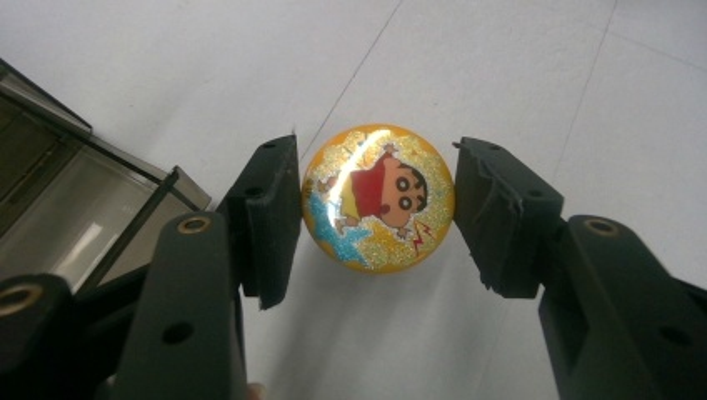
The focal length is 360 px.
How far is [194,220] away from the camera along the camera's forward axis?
0.075 meters

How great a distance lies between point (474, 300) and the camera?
0.416 ft

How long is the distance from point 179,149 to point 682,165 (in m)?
0.204

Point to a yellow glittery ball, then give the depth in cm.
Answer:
(379, 200), 9.3 cm

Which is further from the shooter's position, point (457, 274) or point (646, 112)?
point (646, 112)

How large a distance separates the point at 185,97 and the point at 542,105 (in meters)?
0.151

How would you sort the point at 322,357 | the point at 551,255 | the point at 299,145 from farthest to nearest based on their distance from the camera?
1. the point at 299,145
2. the point at 322,357
3. the point at 551,255

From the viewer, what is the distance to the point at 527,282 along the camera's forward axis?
0.268ft

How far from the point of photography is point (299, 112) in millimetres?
149

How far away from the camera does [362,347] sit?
12.0 centimetres

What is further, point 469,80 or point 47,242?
point 469,80

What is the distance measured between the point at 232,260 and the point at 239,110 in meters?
0.094

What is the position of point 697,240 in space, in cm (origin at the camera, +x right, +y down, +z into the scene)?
(13.2, 1.5, 13.7)

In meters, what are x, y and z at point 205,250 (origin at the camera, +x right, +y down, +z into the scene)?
(-0.027, 0.009, 0.067)

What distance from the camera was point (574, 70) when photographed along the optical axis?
0.162 m

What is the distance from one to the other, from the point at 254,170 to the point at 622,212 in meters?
0.140

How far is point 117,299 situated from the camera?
0.225 ft

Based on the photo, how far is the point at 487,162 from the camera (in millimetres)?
90
